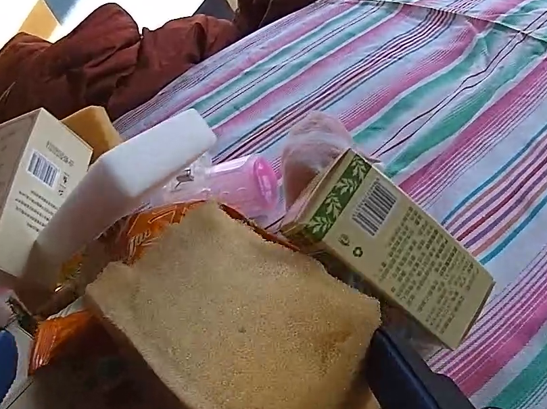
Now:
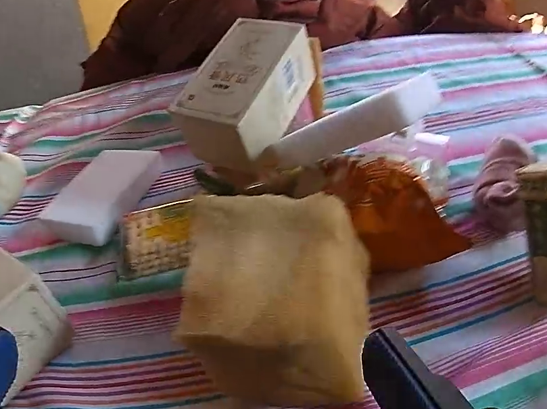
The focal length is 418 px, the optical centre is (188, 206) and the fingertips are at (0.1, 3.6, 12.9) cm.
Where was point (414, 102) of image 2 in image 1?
[138, 166]
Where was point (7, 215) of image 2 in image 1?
out of view
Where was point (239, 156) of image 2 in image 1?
[18, 280]
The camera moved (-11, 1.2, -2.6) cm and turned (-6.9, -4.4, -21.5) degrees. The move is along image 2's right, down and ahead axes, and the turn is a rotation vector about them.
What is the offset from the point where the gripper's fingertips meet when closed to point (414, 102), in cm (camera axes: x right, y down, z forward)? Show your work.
In image 1: (138, 166)
Lens distortion: too large to triangulate
Depth by eye ≈ 17.8 cm
Right of the camera ≈ 11.0 cm
Down from the camera ≈ -5.1 cm
From the fingertips = (right, down, depth) − fingertips = (11.0, -5.1, 17.8) − (0.1, 3.6, 12.9) = (10.9, -8.7, 4.9) cm
Between the fingers? no
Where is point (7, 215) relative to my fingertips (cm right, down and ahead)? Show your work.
In image 1: out of view, so can't triangulate
Depth by eye ≈ 34.4 cm
Right of the camera ≈ -16.0 cm
Down from the camera ≈ 0.8 cm
From the fingertips = (right, down, depth) − fingertips = (-16.0, 0.8, 34.4) − (0.1, 3.6, 12.9) = (-16.1, -2.8, 21.5) cm
Between the fingers? no
